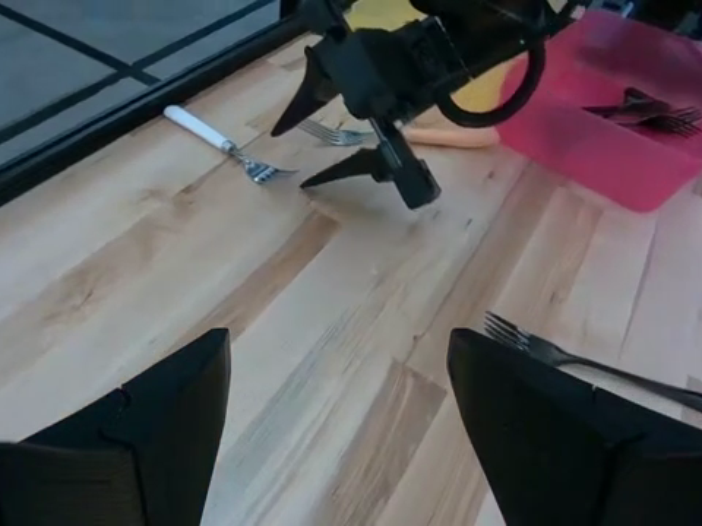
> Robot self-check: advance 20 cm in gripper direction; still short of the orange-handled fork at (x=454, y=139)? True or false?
True
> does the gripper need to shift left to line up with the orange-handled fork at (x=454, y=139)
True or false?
False
